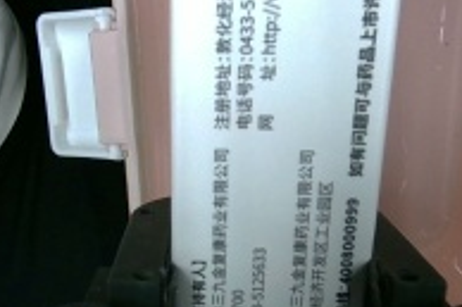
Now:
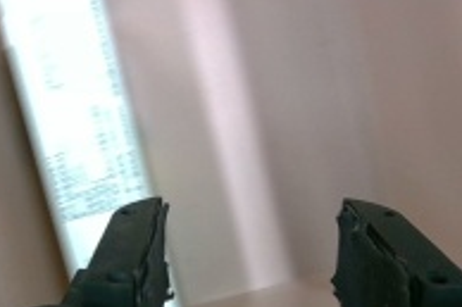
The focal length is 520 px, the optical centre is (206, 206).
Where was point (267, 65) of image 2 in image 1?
hidden
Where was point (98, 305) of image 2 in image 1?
on the gripper
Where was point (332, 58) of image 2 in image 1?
[448, 58]
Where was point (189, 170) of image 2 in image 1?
hidden
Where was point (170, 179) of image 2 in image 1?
hidden
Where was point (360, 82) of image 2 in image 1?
out of view
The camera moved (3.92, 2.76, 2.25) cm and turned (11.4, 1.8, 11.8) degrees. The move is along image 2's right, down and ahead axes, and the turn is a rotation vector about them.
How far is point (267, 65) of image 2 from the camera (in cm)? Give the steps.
Match in image 1: hidden, so can't triangulate
Depth by eye ≈ 24.9 cm
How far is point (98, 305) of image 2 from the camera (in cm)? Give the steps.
Match in image 1: it moves with the camera, so can't triangulate
Depth by eye ≈ 7.6 cm
